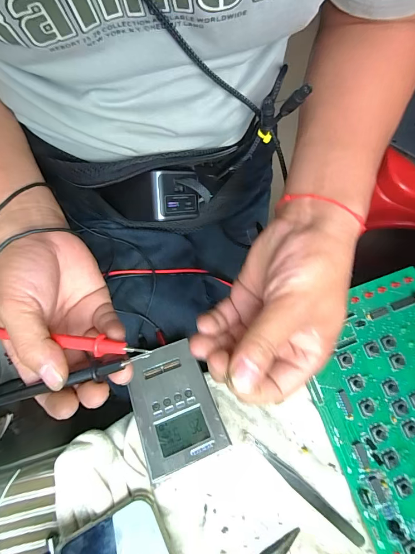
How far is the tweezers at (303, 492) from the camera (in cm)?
27.6
